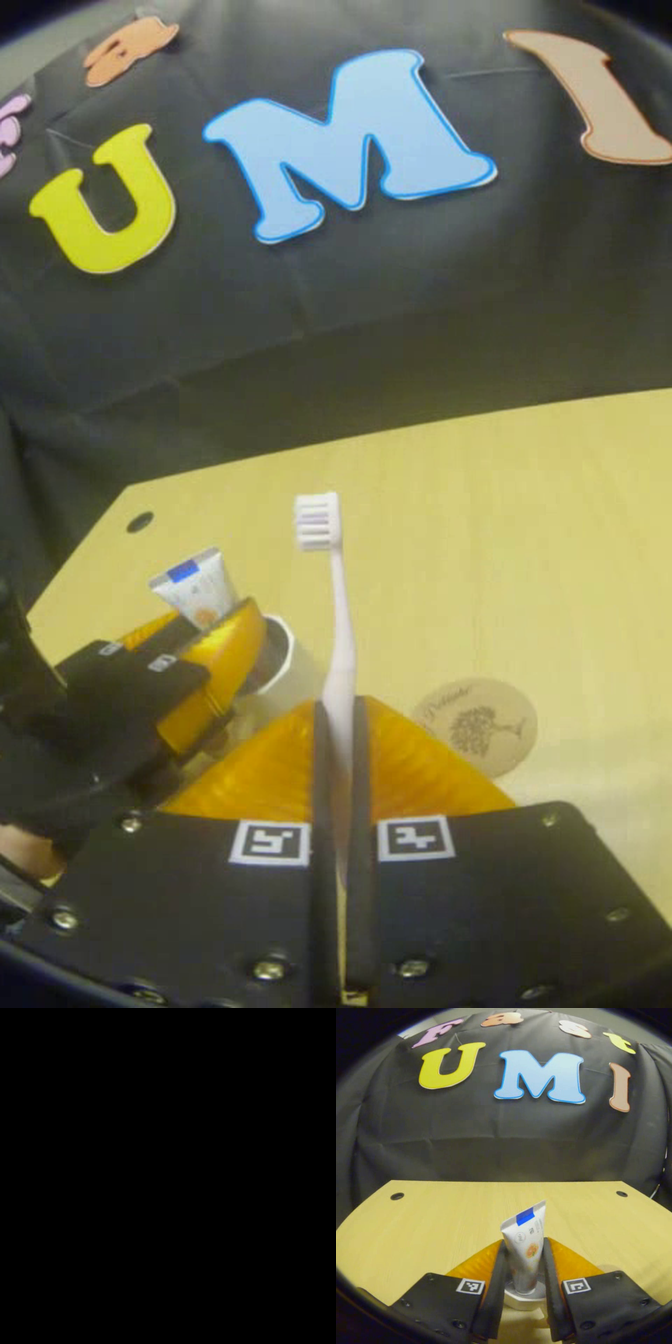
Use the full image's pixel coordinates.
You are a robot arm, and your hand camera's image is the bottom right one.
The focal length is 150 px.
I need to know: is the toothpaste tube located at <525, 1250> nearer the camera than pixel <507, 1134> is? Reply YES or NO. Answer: YES
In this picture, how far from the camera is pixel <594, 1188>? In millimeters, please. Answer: 575 mm
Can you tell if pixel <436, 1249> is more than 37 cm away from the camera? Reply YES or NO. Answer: NO
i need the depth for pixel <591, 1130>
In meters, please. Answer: 0.551 m
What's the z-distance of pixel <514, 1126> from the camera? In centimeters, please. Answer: 56.1 cm
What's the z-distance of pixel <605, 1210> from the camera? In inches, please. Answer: 15.6 in
